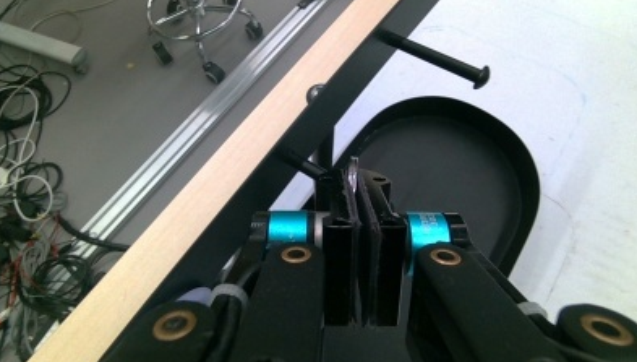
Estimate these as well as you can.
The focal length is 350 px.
Which lies at a shorter distance from the camera: the tray at pixel x=498, y=158 or the spot at pixel x=323, y=262?
Answer: the spot at pixel x=323, y=262
Which lies at a shorter distance from the camera: the spot at pixel x=119, y=193 or the spot at pixel x=629, y=106?
Answer: the spot at pixel x=629, y=106
Which lies at a shorter distance from the camera: the spot at pixel x=104, y=68 or the spot at pixel x=493, y=190?
Answer: the spot at pixel x=493, y=190
Which lies at a shorter distance from the camera: the spot at pixel x=221, y=177 or the spot at pixel x=5, y=107?
Answer: the spot at pixel x=221, y=177
Find the distance between the spot at pixel x=323, y=262 and the spot at pixel x=493, y=190. A rough figure will do.
Answer: about 11 inches
From the tray at pixel x=498, y=158, how far is the spot at pixel x=629, y=106? A rough figure will do.
Answer: about 6 inches
